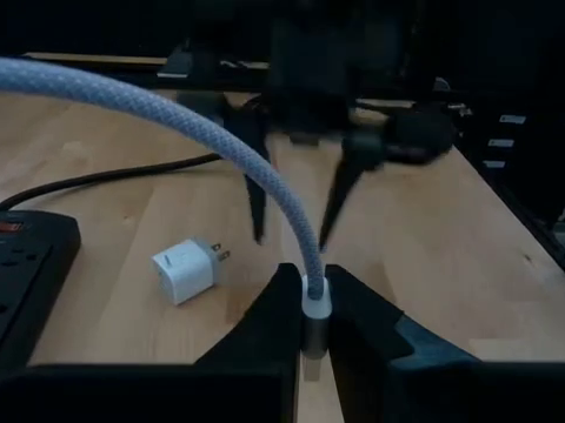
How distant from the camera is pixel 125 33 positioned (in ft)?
2.892

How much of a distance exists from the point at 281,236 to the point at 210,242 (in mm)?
65

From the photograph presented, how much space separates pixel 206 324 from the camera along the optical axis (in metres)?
0.263

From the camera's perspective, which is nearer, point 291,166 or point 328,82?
point 328,82

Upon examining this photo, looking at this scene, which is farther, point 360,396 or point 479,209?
point 479,209

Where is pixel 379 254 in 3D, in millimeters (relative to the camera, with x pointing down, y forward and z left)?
(38, 339, -85)

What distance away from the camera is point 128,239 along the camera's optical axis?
32.8cm

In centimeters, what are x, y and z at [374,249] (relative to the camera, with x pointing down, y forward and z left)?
(3.4, 34.3, -8.2)

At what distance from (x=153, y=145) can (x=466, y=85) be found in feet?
1.738

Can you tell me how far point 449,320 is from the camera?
0.284 m

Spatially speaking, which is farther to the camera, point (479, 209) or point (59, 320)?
point (479, 209)

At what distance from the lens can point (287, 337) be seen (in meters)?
0.065

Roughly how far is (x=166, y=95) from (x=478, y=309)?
0.523 metres

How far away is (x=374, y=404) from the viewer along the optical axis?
61mm

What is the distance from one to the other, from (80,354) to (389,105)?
56.2 centimetres

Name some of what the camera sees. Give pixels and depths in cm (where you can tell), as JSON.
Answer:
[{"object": "USB", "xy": [131, 99]}, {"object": "adapter", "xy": [185, 269], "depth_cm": 26.2}]

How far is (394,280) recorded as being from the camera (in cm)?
31.4

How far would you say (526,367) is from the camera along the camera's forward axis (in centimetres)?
3.5
